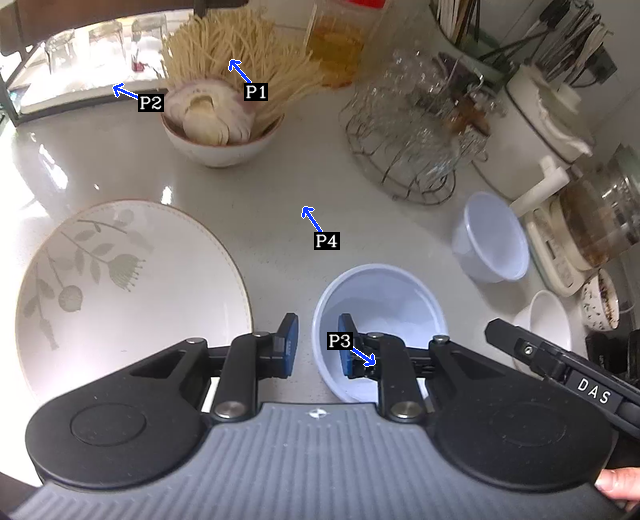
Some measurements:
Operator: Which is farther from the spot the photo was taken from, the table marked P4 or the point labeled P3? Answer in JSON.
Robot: {"value": "table marked P4"}
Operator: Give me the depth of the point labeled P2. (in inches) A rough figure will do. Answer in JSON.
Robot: {"value_in": 11}
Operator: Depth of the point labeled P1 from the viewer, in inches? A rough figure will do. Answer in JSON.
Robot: {"value_in": 9}
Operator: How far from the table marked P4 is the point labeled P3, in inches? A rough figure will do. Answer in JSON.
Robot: {"value_in": 9}
